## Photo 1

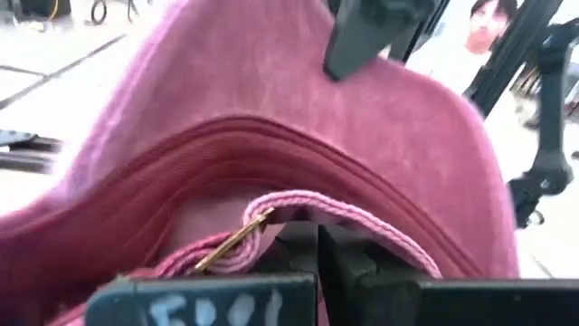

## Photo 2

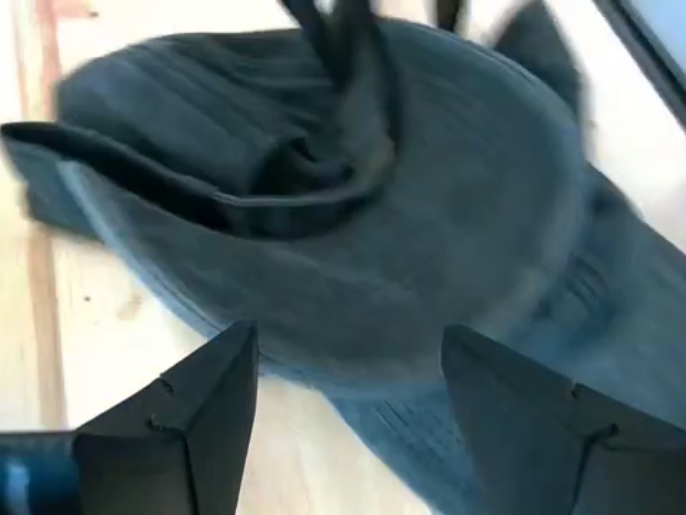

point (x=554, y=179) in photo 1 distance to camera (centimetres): 55.1
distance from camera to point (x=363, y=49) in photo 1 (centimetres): 14.5
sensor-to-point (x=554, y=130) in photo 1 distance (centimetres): 54.4
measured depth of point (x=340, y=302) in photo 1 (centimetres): 7.4
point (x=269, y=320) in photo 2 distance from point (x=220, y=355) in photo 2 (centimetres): 8.0
